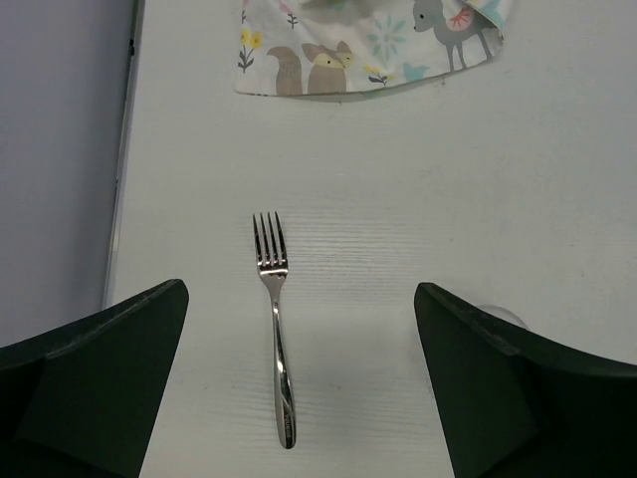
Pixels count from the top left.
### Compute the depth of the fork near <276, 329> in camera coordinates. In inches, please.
12.9 inches

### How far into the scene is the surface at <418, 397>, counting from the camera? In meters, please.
0.315 meters

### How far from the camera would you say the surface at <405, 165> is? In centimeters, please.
34.3 centimeters

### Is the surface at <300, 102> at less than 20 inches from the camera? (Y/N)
Y

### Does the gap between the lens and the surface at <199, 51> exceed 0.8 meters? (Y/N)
N

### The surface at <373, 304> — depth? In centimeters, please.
32.8 centimeters

